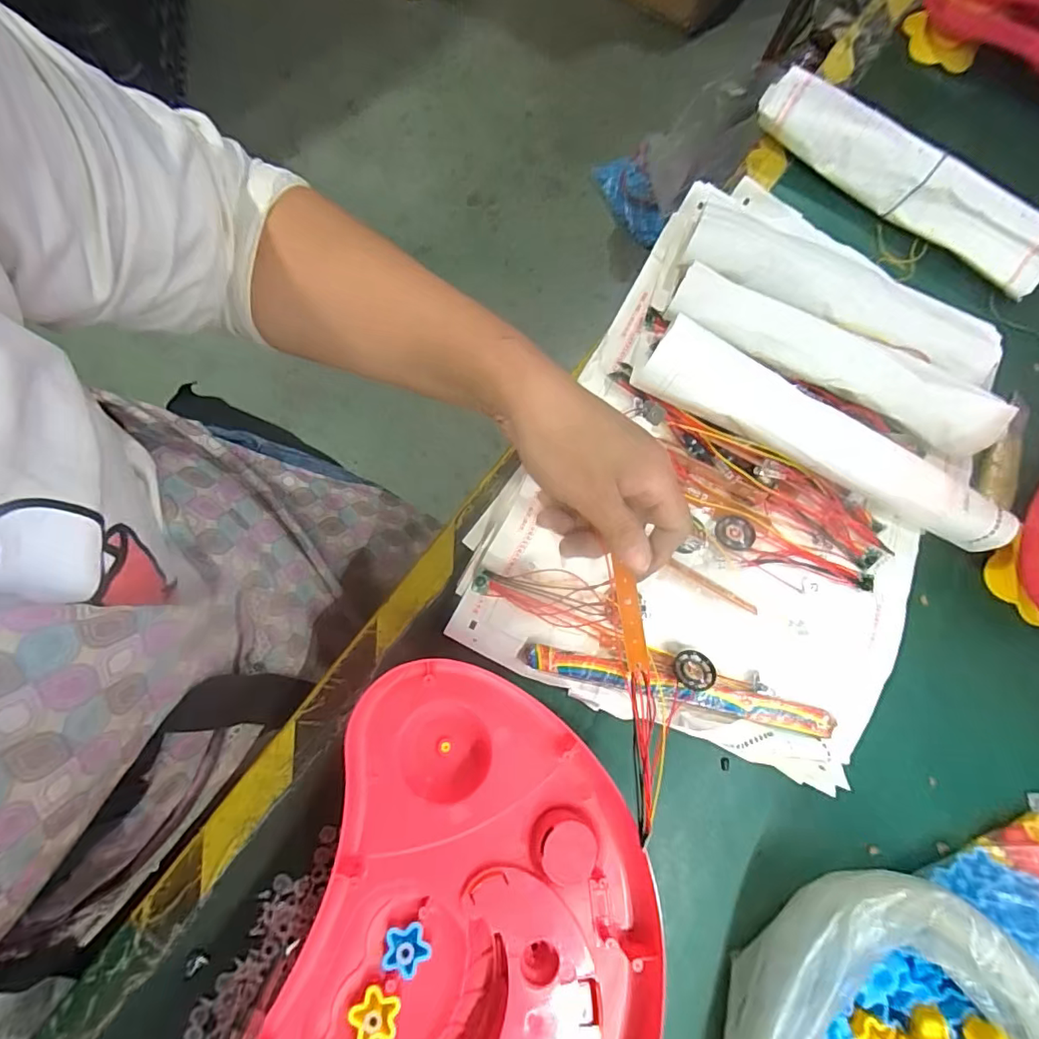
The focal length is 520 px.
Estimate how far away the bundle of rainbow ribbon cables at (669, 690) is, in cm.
34.9
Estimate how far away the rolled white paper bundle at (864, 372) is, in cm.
39.7
